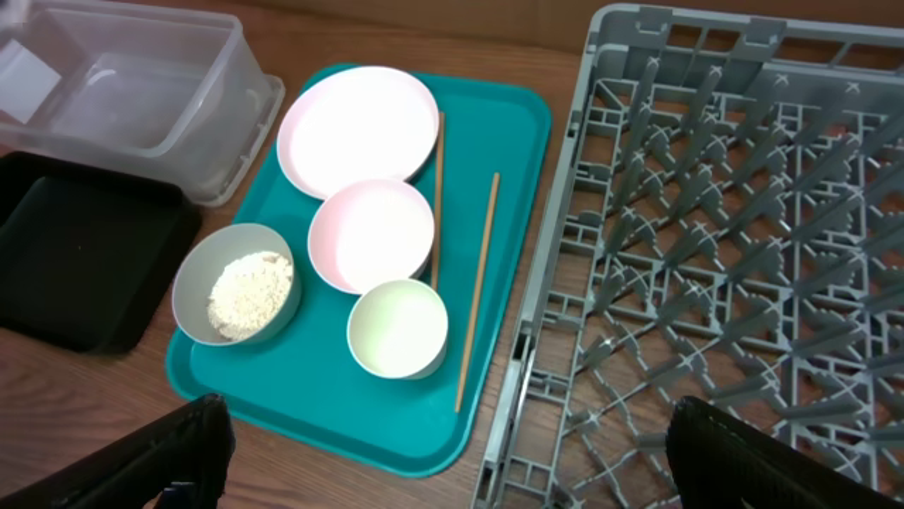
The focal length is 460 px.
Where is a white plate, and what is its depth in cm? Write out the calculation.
Location: (359, 127)
Edge pixels: (277, 148), (436, 111)
Span in the image = √((436 − 277)² + (148 − 111)²) = 163 px
True span ≈ 18.5 cm
Depth = focal length × true span ÷ span in the image = 460 × 18.5 ÷ 163 = 52.2 cm
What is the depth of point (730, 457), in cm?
7.5
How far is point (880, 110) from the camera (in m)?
0.432
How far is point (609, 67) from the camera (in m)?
0.486
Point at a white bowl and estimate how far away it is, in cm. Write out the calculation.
Location: (400, 318)
Edge pixels: (348, 329), (447, 329)
Span in the image = 447 − 348 = 99 px
True span ≈ 7.6 cm
Depth = focal length × true span ÷ span in the image = 460 × 7.6 ÷ 99 = 35.3 cm
